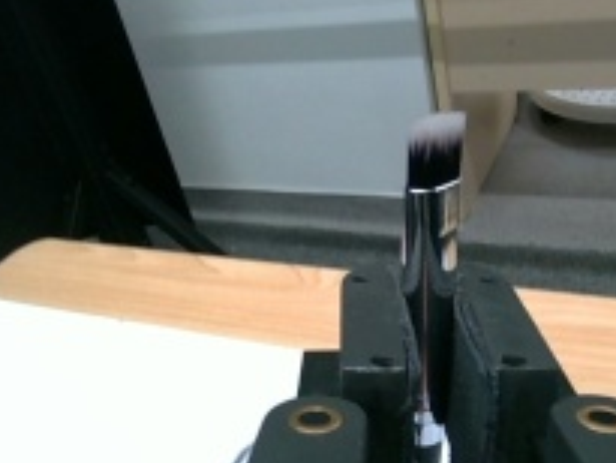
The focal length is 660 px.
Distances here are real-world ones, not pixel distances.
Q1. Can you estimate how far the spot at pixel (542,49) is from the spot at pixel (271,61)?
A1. approx 57 cm

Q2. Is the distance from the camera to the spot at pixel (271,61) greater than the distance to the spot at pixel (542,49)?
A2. yes

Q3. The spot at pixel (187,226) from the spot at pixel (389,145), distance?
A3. The distance is about 51 cm.

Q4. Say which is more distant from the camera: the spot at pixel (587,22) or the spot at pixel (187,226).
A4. The spot at pixel (187,226) sits farther back.

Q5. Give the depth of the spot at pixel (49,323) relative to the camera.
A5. About 44 cm.

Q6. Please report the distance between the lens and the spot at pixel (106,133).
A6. Its depth is about 153 cm.

